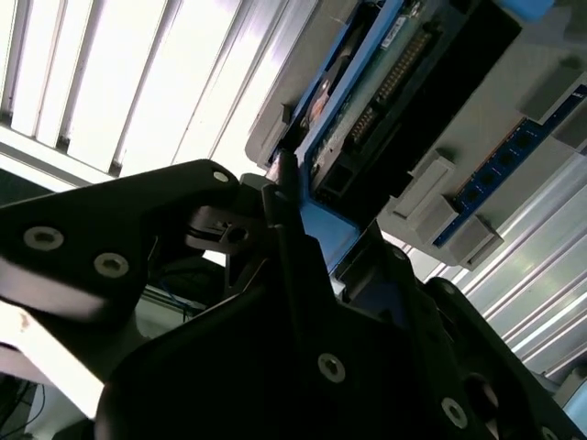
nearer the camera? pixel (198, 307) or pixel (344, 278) Pixel (344, 278)
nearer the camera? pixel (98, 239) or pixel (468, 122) Pixel (98, 239)
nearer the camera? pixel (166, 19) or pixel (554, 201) Pixel (166, 19)
